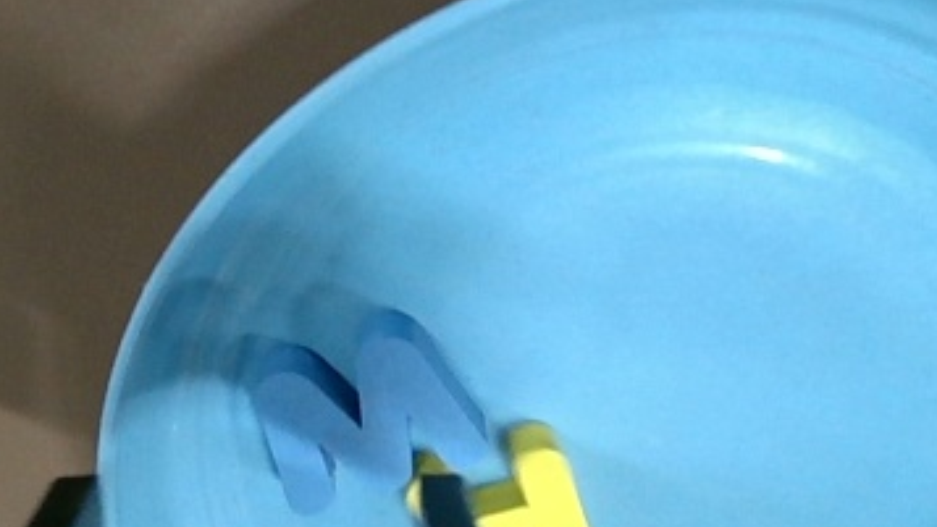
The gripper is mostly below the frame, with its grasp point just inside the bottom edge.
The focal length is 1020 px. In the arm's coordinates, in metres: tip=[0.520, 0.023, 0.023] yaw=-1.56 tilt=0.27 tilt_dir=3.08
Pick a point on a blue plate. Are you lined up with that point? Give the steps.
Blue plate: at (793, 224)
Where the gripper would land: (266, 448)
Offset right in the picture: about 0.089 m
Offset up in the picture: about 0.041 m
Picture right, in the arm's axes = (cos(yaw), sin(yaw)) = (cos(-1.56), sin(-1.56)) = (0.011, -1.000)
Picture up, in the arm's axes = (-sin(yaw), cos(yaw)) = (1.000, 0.011)
Move = offset right * picture right + offset up * picture up = 0.089 * (0.011, -1.000) + 0.041 * (1.000, 0.011) = (0.042, -0.089) m
Target = tip + move = (0.520, 0.023) + (0.042, -0.089) = (0.562, -0.066) m
Length of the move = sqrt(0.042^2 + (-0.089)^2) = 0.098 m
Lined up (within 0.02 m)? 0.098 >= 0.02, so no
